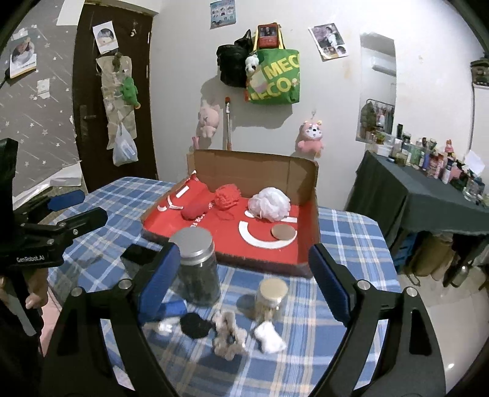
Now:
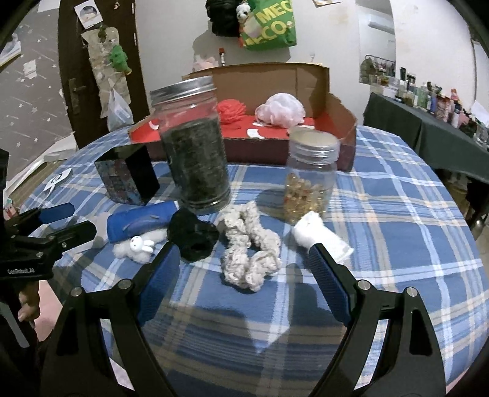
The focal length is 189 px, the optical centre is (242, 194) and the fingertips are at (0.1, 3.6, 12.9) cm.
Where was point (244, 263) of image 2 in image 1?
[225, 348]
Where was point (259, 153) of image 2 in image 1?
[243, 263]
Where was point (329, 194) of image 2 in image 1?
[286, 303]
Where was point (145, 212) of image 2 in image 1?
[165, 307]
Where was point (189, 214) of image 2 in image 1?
[195, 316]
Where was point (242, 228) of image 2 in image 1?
[225, 328]
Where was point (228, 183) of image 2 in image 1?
[219, 287]
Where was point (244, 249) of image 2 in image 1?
[225, 338]
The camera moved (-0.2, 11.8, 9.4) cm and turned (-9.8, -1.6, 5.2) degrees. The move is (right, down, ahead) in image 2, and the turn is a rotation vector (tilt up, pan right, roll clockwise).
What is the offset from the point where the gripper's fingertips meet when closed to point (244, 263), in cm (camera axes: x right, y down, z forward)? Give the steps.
In image 1: (225, 348)
Lens distortion: too large to triangulate
Depth by eye ~ 11.9 cm
Right of the camera ~ 0.1 cm
Down from the camera ~ 4.5 cm
Offset = (right, down, depth) - fingertips = (0.1, 4.5, 11.9) - (0.1, 3.6, 12.9) = (0.0, 0.9, -1.0) cm
Between the fingers? yes
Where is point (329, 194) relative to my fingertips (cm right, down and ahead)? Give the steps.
In image 1: (286, 303)
Lens distortion: too large to triangulate
Depth by eye ~ 15.1 cm
Right of the camera ~ 7.5 cm
Down from the camera ~ 0.0 cm
Offset = (right, down, depth) - fingertips = (7.5, 0.0, 15.1) - (0.1, 3.6, 12.9) = (7.4, -3.6, 2.2) cm
Between the fingers? no
